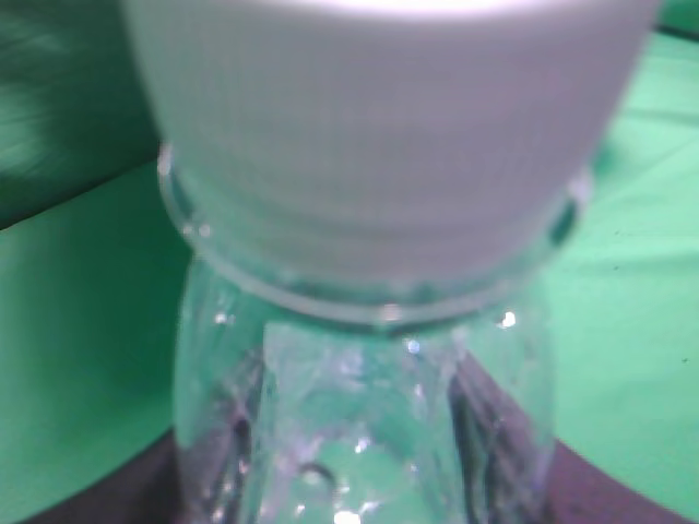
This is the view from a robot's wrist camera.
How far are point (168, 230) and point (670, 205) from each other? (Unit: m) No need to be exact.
Roughly 0.50 m.
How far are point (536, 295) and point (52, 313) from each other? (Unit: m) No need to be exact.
Roughly 0.44 m.
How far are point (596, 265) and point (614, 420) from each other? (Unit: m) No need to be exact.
Roughly 0.15 m.
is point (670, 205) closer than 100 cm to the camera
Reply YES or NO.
YES
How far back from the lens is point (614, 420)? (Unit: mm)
Close to 369 mm.
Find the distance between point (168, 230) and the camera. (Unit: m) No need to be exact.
Depth: 0.58 m.
